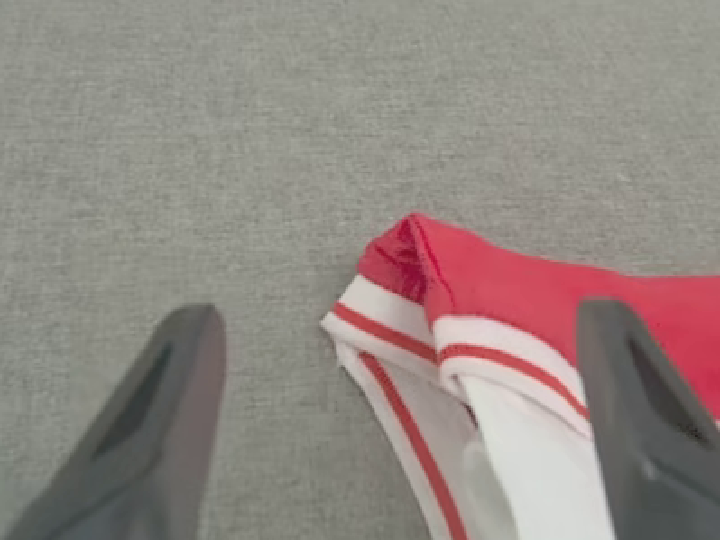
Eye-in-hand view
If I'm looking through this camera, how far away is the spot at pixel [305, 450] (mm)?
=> About 229 mm.
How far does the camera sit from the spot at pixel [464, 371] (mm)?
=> About 186 mm.
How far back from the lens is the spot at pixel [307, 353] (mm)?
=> About 246 mm.
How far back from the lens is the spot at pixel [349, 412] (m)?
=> About 0.236 m.
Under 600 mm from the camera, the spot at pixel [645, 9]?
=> Yes.
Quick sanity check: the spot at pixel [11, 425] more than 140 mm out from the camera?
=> Yes.
